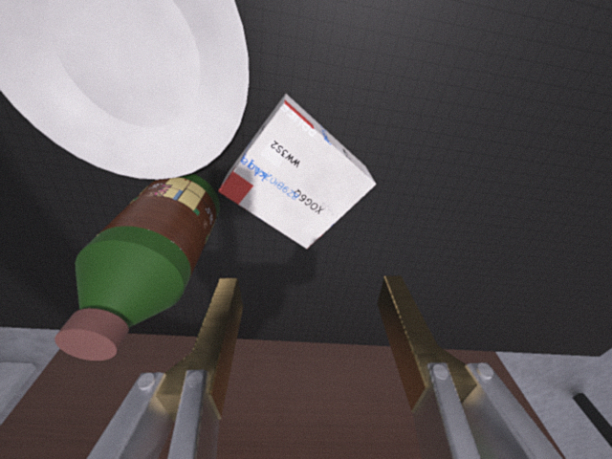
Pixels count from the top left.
- What distance separates the box at [296, 175] from the bottle at [139, 264]?
- Approximately 13.0 centimetres
- How far away from the viewer does the plate at [128, 78] sit?
- Approximately 21.0 centimetres
- how far the plate at [128, 78] from the surface at [245, 361]
- Approximately 58.2 centimetres
- Which is farther out, the box at [296, 175] or the surface at [305, 437]?
- The surface at [305, 437]
- how far away is the bottle at [139, 264] from the camera in this shot
- Approximately 16.6 centimetres
- Could you estimate how far the surface at [364, 234] is from the camera?
- Approximately 31.2 centimetres
- From the camera, how far is the surface at [216, 193]?
- Approximately 27.4 centimetres
- In terms of depth, which comes first from the camera: the surface at [245, 361] or the surface at [288, 432]?
- The surface at [288, 432]
